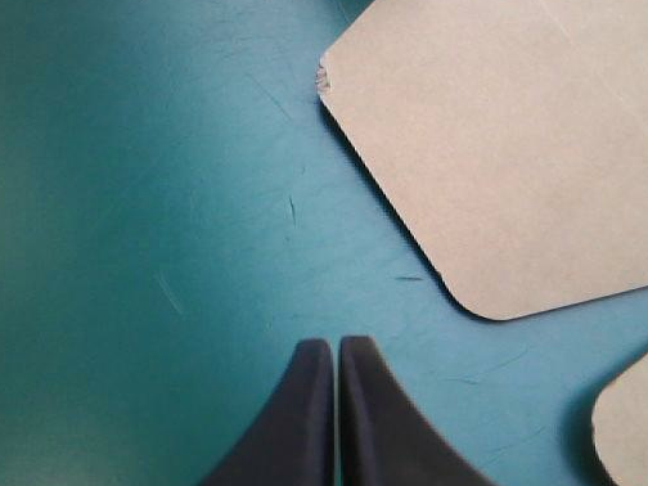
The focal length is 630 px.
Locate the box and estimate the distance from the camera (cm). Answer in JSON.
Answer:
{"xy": [540, 121], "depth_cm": 22.5}

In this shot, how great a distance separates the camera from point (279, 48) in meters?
0.23

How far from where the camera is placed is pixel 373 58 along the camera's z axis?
232 mm

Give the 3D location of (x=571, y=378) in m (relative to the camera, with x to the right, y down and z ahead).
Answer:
(0.078, 0.043, 0.203)

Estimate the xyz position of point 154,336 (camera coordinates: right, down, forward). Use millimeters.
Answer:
(-55, 30, 208)

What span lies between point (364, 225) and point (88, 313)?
0.312ft

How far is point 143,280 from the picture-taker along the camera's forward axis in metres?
0.21

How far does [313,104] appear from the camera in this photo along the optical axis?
0.747ft

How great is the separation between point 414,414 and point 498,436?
0.403ft

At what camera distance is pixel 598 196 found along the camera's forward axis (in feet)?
0.71

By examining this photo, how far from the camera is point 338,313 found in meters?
0.21

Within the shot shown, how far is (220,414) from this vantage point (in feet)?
0.66

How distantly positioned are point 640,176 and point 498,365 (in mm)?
83

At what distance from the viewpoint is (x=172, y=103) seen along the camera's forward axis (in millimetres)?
228

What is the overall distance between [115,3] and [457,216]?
0.15 meters
